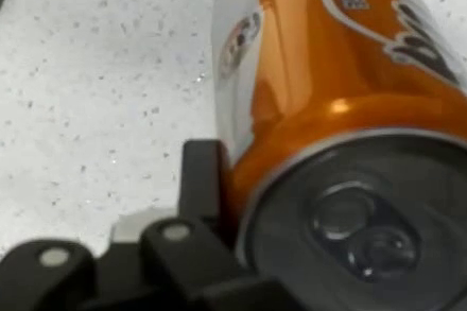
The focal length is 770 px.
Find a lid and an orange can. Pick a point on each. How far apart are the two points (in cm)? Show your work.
Lid: pixel (385, 225), depth ≈ 14.1 cm
Orange can: pixel (370, 186), depth ≈ 13.8 cm
Difference across the image ≈ 0.8 cm
Depth difference = 14.1 − 13.8 = 0.3 cm
Total distance = √(difference across the image² + depth difference²) = √(0.8² + 0.3²) = 0.9 cm
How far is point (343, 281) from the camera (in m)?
0.14
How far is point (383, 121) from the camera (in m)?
0.13
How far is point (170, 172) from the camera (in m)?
0.34
